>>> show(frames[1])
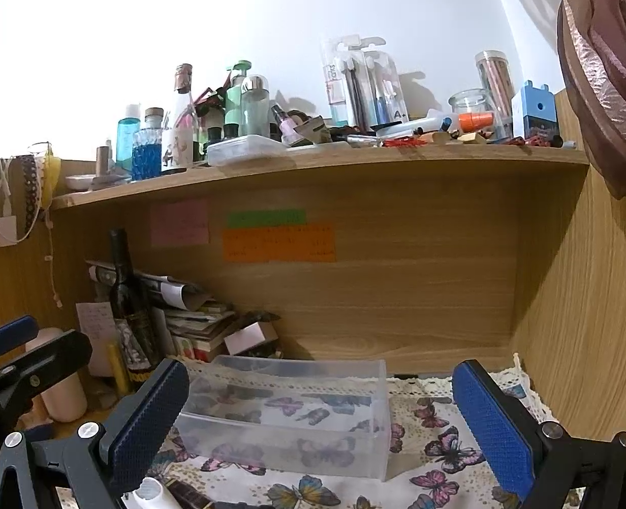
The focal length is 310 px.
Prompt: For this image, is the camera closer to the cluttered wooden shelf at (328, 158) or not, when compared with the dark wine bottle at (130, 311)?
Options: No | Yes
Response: Yes

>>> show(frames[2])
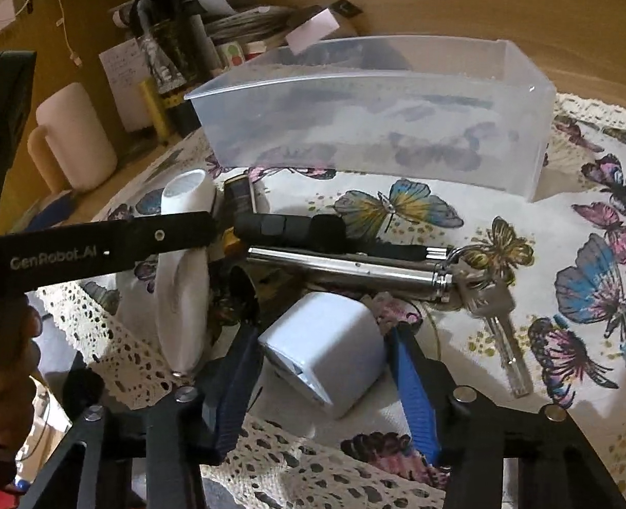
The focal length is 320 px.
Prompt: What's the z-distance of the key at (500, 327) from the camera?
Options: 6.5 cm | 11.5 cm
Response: 11.5 cm

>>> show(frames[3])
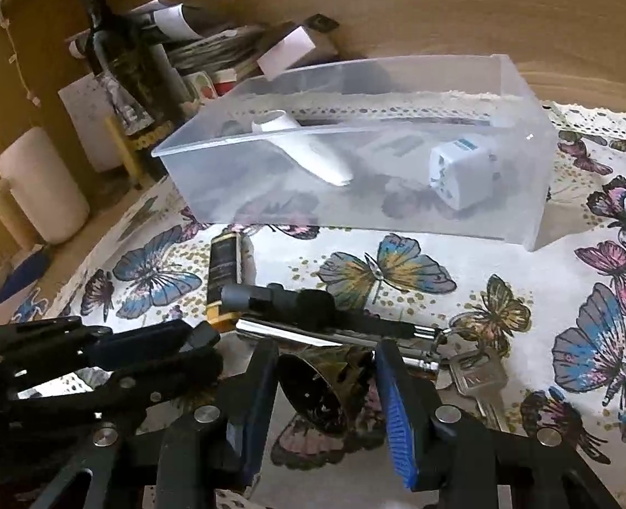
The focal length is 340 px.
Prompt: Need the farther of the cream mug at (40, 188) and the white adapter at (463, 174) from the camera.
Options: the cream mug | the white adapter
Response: the cream mug

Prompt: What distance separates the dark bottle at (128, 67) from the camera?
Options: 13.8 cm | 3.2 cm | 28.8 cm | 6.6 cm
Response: 28.8 cm

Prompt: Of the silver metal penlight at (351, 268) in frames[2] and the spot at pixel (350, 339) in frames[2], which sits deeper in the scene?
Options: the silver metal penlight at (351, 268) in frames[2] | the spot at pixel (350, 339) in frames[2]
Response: the silver metal penlight at (351, 268) in frames[2]

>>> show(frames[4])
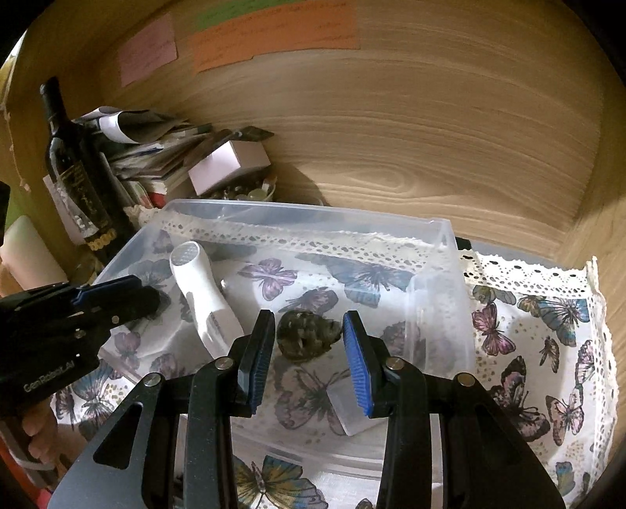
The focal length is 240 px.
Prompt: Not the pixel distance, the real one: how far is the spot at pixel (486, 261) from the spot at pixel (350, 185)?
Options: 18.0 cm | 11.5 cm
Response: 18.0 cm

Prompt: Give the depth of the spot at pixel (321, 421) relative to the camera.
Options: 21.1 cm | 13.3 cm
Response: 13.3 cm

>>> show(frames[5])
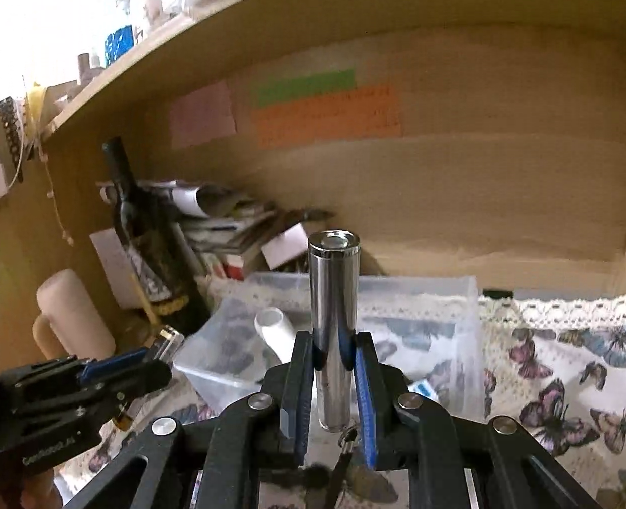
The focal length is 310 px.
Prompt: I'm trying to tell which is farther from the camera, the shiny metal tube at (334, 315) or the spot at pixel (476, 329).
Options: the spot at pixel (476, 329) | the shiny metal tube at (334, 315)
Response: the spot at pixel (476, 329)

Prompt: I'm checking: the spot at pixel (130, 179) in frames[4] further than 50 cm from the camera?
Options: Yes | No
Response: No

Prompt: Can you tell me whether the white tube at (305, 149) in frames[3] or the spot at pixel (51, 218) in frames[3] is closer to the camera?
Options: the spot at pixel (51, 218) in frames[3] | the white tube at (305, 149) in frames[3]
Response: the white tube at (305, 149) in frames[3]

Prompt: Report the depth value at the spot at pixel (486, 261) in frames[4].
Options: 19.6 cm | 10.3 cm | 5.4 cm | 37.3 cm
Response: 19.6 cm

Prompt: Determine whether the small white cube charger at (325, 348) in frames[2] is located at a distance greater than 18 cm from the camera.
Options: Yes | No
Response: No

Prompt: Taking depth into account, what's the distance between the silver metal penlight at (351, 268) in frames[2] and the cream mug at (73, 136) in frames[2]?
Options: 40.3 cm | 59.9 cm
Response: 40.3 cm

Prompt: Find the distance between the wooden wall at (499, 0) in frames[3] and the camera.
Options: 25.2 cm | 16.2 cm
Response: 25.2 cm

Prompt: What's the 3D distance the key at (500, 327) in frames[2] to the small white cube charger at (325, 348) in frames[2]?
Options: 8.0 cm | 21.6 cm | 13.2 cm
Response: 8.0 cm

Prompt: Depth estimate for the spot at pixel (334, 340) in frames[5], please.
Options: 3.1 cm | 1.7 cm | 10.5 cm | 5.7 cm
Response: 10.5 cm

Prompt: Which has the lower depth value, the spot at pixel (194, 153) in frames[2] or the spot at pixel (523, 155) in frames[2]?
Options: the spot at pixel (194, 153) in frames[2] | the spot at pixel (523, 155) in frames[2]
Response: the spot at pixel (523, 155) in frames[2]

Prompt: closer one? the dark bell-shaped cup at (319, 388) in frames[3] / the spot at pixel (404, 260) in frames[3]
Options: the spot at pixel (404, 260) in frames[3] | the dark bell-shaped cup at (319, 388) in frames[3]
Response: the dark bell-shaped cup at (319, 388) in frames[3]

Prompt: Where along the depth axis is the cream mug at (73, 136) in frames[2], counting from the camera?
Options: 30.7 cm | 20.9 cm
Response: 30.7 cm

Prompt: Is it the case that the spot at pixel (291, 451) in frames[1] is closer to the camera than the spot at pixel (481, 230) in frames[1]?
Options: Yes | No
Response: Yes

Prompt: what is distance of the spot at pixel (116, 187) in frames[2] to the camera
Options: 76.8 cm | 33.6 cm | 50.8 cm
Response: 33.6 cm

